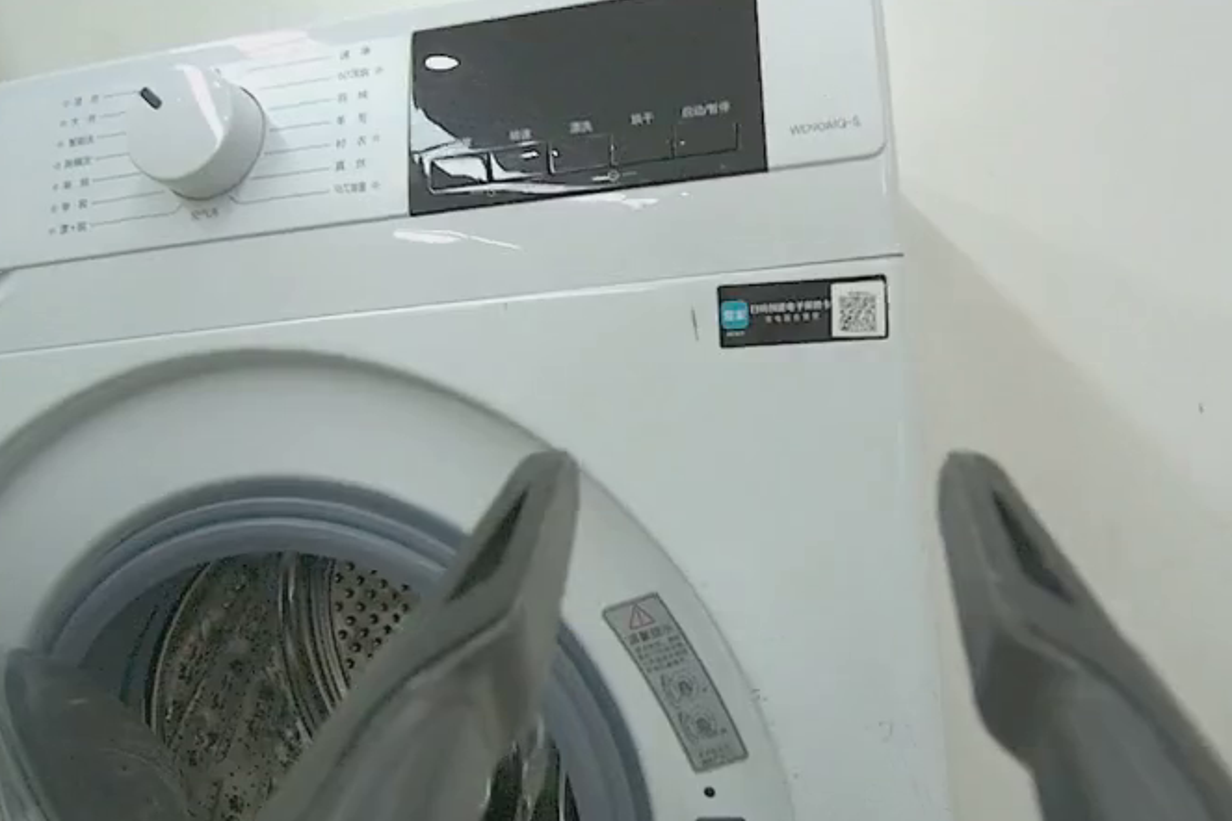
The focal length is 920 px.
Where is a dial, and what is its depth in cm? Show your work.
Location: (196, 117)
Endpoints: (162, 181), (224, 79)
Apparent span = √((224 − 162)² + (181 − 79)²) = 119 px
Physical span ≈ 5.1 cm
Distance = focal length × physical span / apparent span = 920 × 5.1 / 119 = 39.4 cm
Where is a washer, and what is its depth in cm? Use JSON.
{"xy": [212, 290], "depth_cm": 40.3}
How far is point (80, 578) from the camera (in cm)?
44.1
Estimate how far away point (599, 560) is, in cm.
39.6
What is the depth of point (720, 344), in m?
0.365
